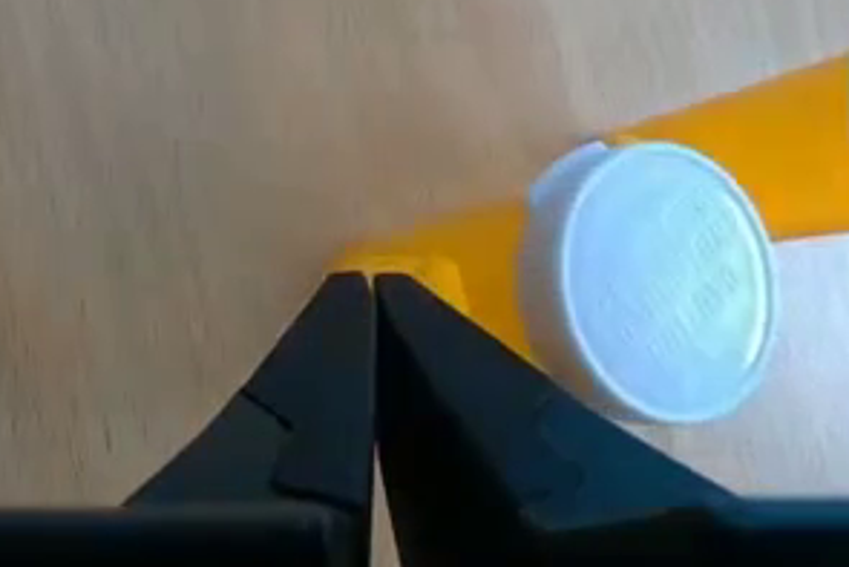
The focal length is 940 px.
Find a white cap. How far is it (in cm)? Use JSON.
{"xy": [625, 361], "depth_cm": 9.4}
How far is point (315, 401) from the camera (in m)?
0.072
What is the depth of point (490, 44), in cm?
16.3
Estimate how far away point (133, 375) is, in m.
0.128
